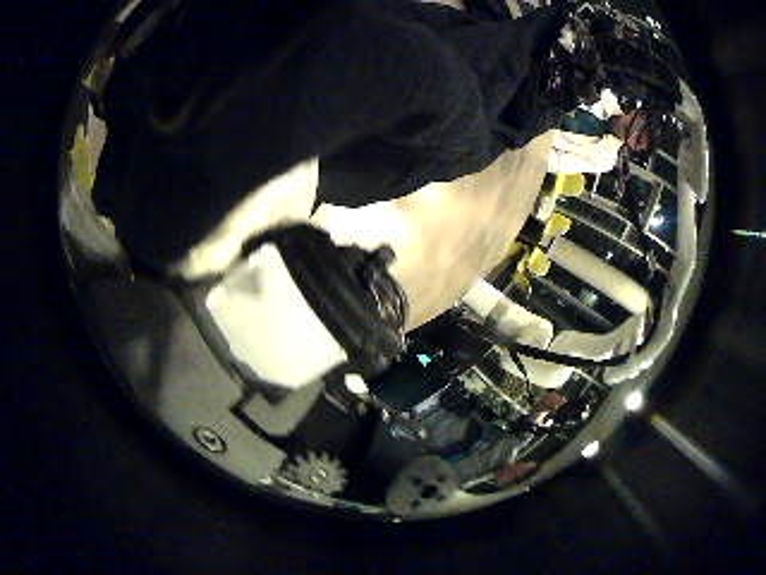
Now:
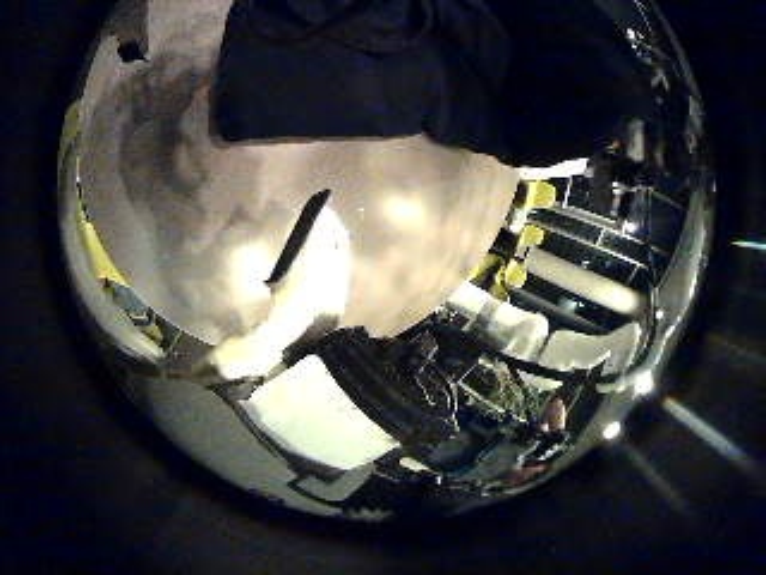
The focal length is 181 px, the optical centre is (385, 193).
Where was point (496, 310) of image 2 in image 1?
[506, 311]
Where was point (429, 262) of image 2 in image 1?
[440, 274]
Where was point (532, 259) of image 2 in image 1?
[556, 249]
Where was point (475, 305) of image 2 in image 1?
[486, 305]
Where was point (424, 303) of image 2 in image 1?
[435, 305]
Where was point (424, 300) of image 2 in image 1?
[435, 303]
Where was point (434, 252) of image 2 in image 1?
[445, 266]
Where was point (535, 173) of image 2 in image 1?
[562, 168]
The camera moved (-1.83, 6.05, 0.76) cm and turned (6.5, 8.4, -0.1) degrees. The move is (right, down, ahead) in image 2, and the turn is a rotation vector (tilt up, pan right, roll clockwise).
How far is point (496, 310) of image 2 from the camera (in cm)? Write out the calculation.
In image 1: (506, 311)
Lens distortion: too large to triangulate
Estimated depth ≈ 37.9 cm
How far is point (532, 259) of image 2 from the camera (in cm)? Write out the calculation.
In image 1: (556, 249)
Lens distortion: too large to triangulate
Estimated depth ≈ 291.5 cm
